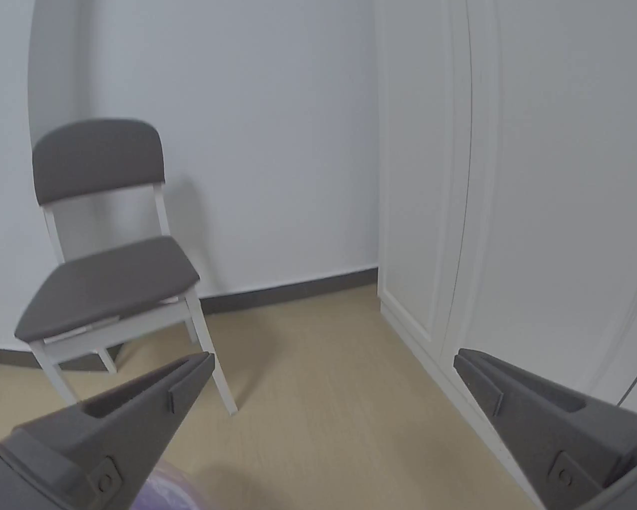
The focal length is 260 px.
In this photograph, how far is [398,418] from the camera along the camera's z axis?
61.7cm

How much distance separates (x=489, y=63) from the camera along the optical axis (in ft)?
1.033

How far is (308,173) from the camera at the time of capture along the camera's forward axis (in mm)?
955

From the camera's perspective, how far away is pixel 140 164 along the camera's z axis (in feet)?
2.061

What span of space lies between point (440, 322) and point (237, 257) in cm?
76.7

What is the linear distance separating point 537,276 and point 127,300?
2.301 feet

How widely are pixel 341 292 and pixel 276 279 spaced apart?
0.313m

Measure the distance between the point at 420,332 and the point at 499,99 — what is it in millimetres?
620

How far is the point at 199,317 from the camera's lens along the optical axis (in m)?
0.523

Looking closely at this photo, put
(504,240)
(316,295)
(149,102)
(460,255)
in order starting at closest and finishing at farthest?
(504,240)
(460,255)
(149,102)
(316,295)

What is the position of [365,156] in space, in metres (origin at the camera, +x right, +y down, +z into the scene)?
(0.191, -0.393, 0.982)

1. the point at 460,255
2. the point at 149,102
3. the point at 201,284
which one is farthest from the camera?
the point at 201,284

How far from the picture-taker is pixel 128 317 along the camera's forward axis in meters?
0.428

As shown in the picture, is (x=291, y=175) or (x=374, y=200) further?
(x=374, y=200)

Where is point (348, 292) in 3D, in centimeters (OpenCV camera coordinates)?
(14.1, 17.4, 119.9)

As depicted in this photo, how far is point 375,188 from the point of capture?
1041 millimetres

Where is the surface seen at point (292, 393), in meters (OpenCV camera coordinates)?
(-0.080, 0.408, 0.724)

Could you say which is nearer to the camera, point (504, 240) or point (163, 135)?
point (504, 240)

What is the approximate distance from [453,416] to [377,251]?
2.452 ft

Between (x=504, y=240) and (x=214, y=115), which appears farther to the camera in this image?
(x=214, y=115)

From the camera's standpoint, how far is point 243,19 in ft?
2.186

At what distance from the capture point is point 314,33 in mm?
740

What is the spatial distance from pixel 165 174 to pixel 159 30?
20.43 inches
